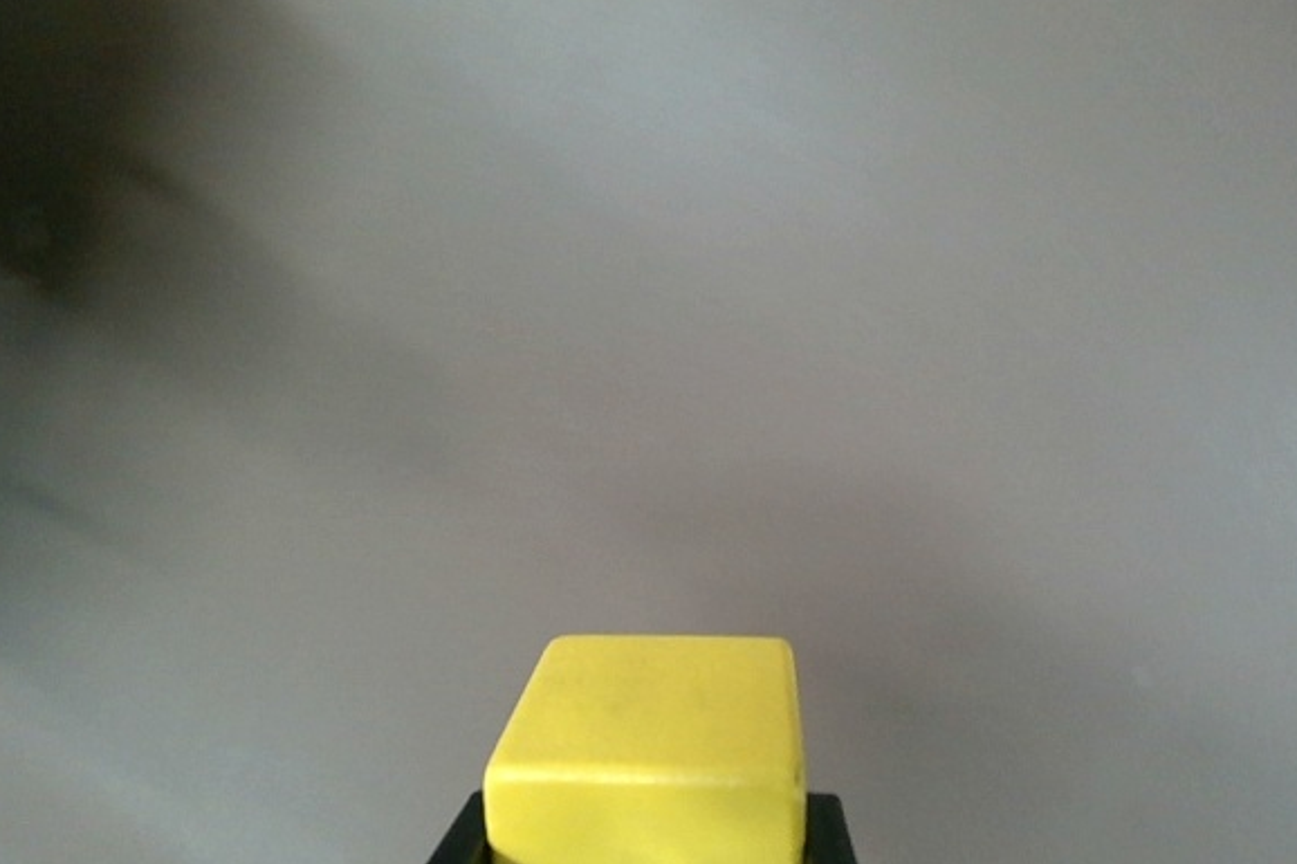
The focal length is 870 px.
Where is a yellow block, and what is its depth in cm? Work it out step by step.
Position in the image: (645, 786)
Endpoints: (490, 828), (804, 828)
Size in pixels = 804 − 490 = 314 px
True size ≈ 4.7 cm
Depth = focal length × true size ÷ size in pixels = 870 × 4.7 ÷ 314 = 13.0 cm
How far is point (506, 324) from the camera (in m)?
0.38
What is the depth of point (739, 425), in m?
0.38
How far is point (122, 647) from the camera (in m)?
0.44
